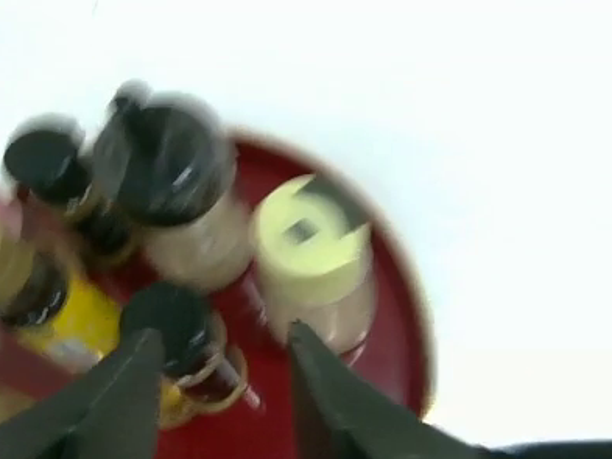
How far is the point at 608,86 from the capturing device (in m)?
0.418

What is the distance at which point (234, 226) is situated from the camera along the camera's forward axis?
333 millimetres

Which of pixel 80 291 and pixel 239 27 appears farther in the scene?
pixel 239 27

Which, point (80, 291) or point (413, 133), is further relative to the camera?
point (413, 133)

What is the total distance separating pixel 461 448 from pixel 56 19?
20.05 inches

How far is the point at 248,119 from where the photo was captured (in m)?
0.427

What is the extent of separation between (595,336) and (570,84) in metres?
0.171

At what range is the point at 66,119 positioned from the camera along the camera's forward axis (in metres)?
0.440

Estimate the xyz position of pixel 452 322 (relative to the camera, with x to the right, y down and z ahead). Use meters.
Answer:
(0.082, 0.053, 0.353)

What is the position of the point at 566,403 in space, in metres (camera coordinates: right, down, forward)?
(0.136, 0.092, 0.330)

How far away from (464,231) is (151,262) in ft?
0.612

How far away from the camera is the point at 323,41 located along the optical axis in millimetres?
453

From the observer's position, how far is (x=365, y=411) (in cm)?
9.0

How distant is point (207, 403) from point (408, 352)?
4.38 inches

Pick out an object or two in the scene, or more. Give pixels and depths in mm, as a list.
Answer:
- small black-capped bottle [175, 322]: 248 mm

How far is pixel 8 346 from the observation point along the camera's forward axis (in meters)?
0.360

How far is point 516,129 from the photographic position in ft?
1.336

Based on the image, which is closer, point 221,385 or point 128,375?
point 128,375
